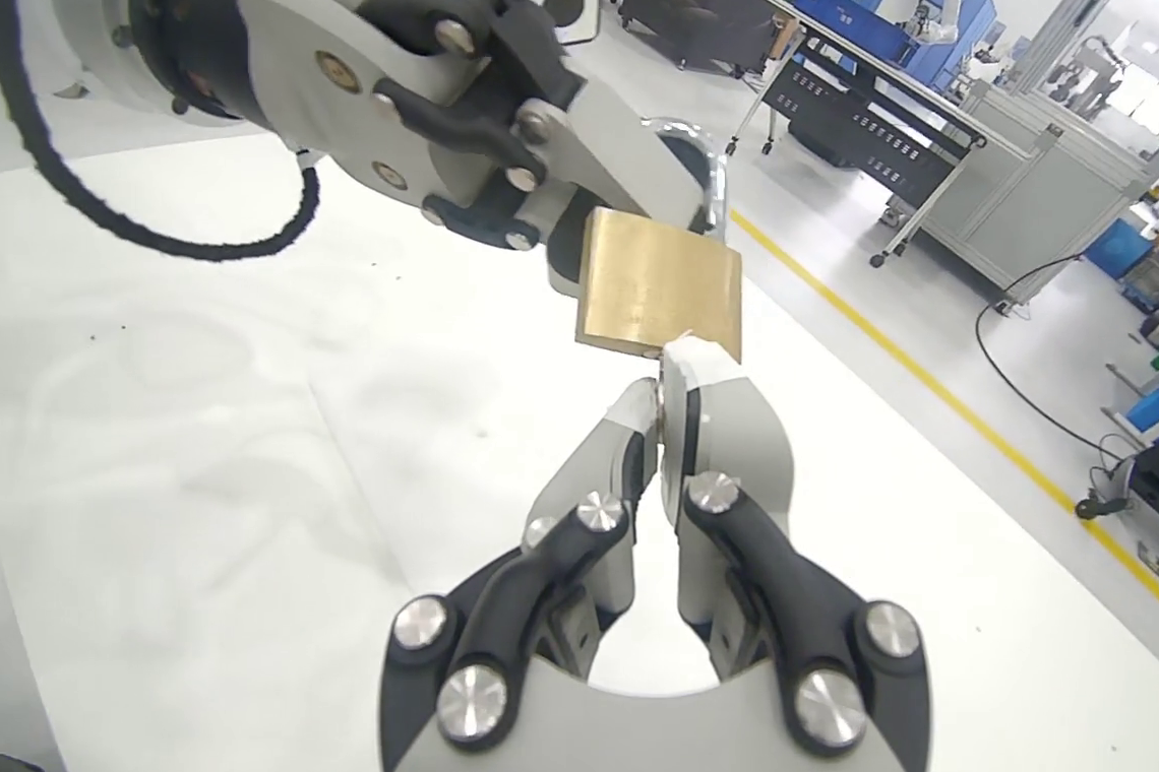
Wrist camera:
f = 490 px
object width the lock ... 4.5 cm
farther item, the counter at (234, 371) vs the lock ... the counter
